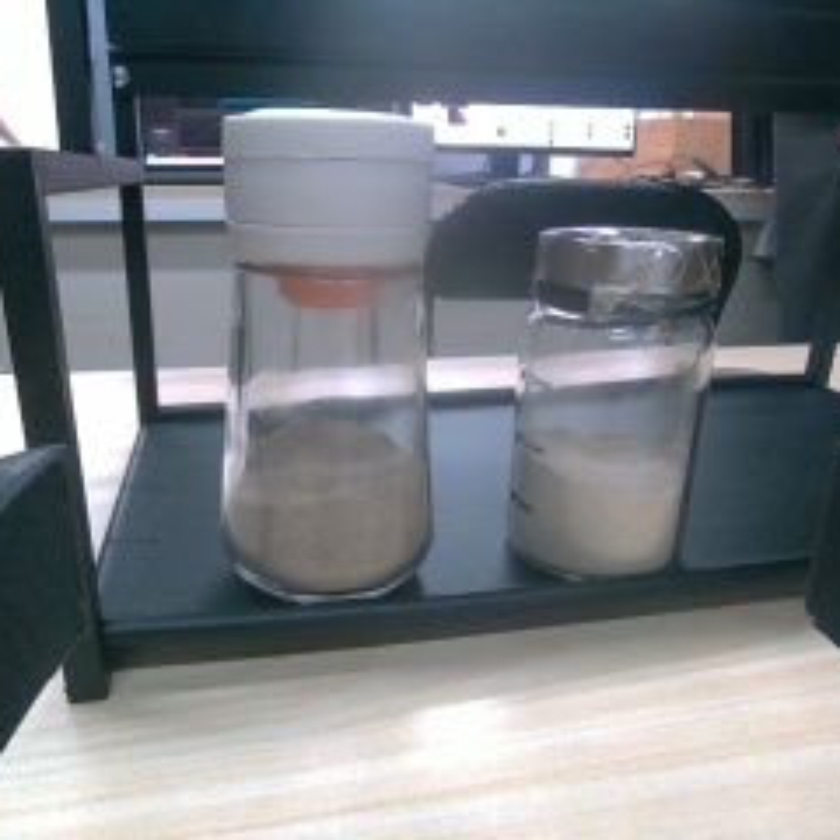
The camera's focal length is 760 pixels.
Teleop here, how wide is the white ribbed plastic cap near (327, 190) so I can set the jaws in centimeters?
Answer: about 4.2 cm
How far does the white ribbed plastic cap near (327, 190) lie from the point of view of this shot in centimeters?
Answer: about 21.2 cm
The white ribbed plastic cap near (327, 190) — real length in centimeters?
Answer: about 5.9 cm
